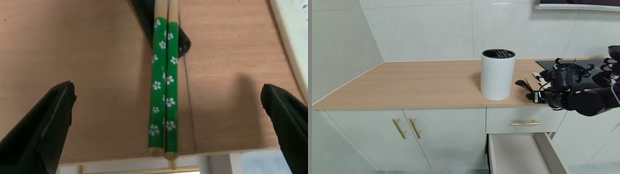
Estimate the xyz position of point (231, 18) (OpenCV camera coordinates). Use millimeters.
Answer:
(50, -44, 163)

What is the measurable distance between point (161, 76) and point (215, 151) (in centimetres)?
4.9

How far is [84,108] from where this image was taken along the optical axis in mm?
135

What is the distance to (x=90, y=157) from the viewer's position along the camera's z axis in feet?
0.411

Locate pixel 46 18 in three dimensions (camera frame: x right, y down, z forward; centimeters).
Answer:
(-6.7, -4.2, 15.5)

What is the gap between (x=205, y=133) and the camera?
13.4cm

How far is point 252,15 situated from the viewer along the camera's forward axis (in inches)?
6.47

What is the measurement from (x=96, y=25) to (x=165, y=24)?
4.4 cm

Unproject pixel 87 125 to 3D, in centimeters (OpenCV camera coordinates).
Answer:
(-3.6, 2.1, 13.2)

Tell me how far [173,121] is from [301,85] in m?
0.083

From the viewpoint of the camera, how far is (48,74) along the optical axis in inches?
5.56

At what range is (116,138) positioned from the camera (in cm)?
13.0

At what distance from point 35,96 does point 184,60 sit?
0.285ft

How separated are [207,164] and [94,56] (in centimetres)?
40.9

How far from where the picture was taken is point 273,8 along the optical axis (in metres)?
0.163

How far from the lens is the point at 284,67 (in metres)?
0.151

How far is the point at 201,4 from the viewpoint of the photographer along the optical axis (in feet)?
0.544

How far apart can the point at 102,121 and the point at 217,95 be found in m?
0.066
